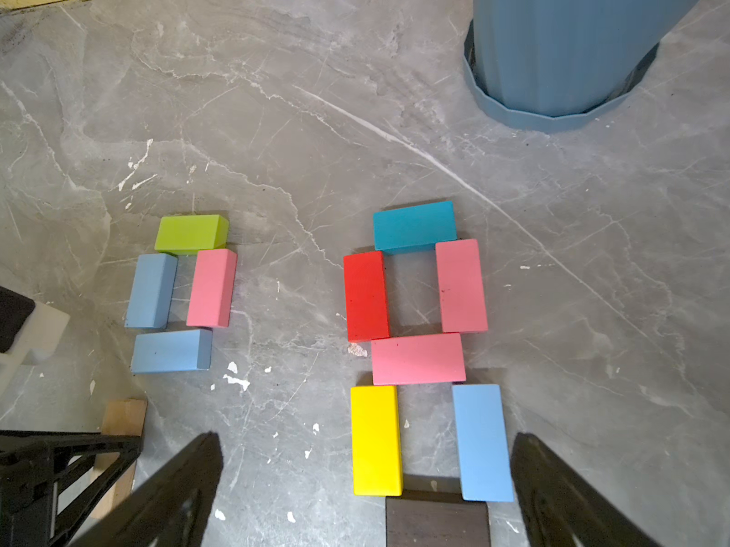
1. If the sky blue side block at (482, 443) is dragged toward the lime green block at (190, 234), which side of the sky blue side block at (482, 443) leads, right or left?
a) right
b) left
b
2. If the lime green block at (190, 234) were pushed a little toward the left edge of the frame, would it get farther from the centre?
a) no
b) yes
b
3. Would a line sliding down from the top of the photo reach the pink crossbar block at (412, 359) before the sky blue side block at (482, 443)?
a) no
b) yes
b
4. Which half of a mirrored copy of this photo contains the sky blue side block at (482, 443), right or left?
a) right
b) left
b
